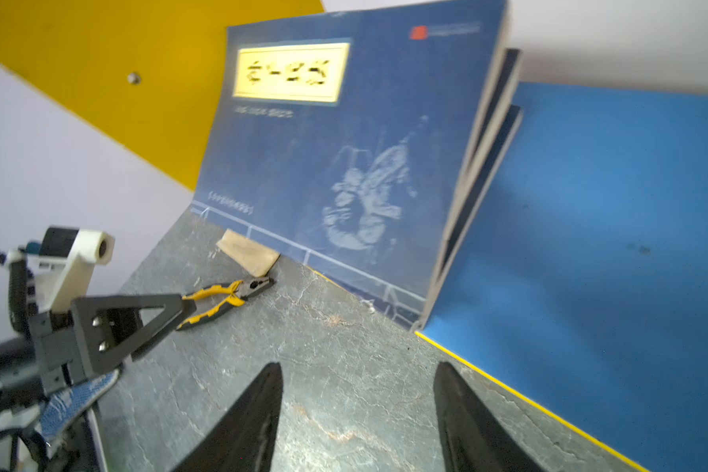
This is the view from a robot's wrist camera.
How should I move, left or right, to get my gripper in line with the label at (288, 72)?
Left, as far as I can tell.
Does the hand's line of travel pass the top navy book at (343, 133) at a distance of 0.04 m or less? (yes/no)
no
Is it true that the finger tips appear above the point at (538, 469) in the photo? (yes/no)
Yes.
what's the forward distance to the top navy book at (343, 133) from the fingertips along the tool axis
9 cm ahead.
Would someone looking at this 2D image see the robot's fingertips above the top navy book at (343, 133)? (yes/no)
No.
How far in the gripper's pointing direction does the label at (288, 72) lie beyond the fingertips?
Around 13 cm forward.
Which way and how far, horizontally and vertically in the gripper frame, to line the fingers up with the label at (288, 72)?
Shift 4 cm left and 9 cm up.
